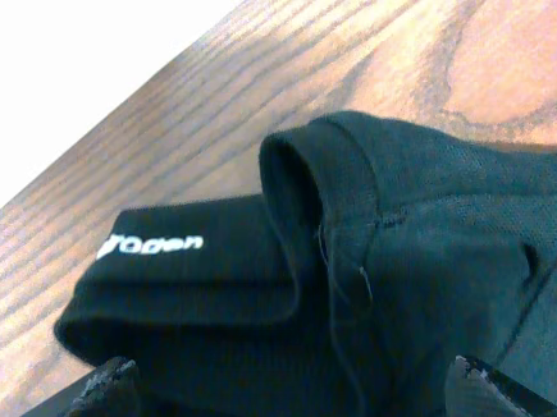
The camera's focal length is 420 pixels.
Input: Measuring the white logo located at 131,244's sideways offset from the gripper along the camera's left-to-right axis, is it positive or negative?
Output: negative
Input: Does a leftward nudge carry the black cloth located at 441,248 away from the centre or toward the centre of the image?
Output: toward the centre
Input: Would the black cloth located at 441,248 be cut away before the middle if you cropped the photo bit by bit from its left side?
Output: no
